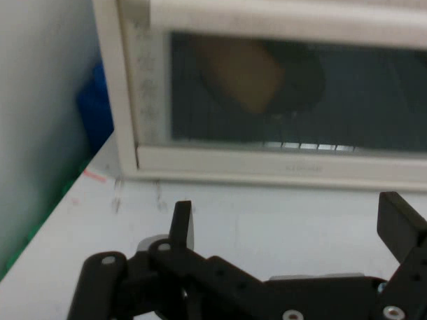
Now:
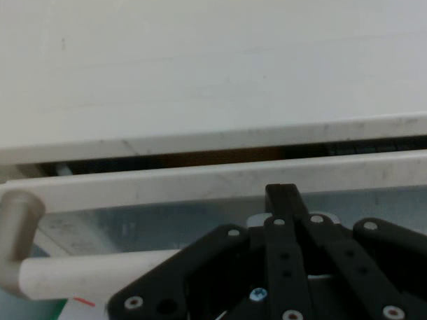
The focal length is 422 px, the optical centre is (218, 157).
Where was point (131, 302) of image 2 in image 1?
on the gripper
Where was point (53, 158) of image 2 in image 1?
out of view
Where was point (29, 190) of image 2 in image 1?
out of view
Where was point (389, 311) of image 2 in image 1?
on the gripper
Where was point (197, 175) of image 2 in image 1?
out of view
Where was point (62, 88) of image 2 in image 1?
out of view
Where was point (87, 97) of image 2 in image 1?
out of view
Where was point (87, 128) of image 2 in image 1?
out of view
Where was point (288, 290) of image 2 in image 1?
on the gripper
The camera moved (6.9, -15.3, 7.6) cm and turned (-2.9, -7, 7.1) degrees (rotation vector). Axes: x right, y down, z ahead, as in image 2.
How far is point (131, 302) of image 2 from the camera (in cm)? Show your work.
Match in image 1: it moves with the camera, so can't triangulate
Depth by eye ≈ 10.6 cm
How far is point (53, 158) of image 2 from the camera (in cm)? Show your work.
Match in image 1: out of view, so can't triangulate
Depth by eye ≈ 22.3 cm
